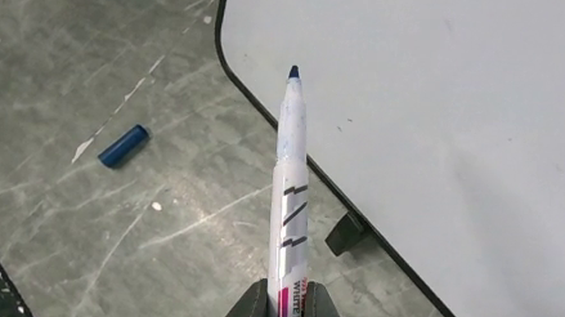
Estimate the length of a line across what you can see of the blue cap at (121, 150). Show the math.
Actual size ≈ 4.1 cm
Edges: (104, 164), (147, 130)
Size in pixels = √((147 - 104)² + (164 - 130)²) = 55 px
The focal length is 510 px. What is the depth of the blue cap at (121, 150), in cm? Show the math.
Depth = focal length × actual size / size in pixels = 510 × 4.1 / 55 = 38.0 cm
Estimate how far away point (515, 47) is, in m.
0.20
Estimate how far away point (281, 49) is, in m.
0.28
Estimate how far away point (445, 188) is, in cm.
24.2
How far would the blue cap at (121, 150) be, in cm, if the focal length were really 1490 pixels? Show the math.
Depth = focal length × actual size / size in pixels = 1490 × 4.1 / 55 = 111.1 cm
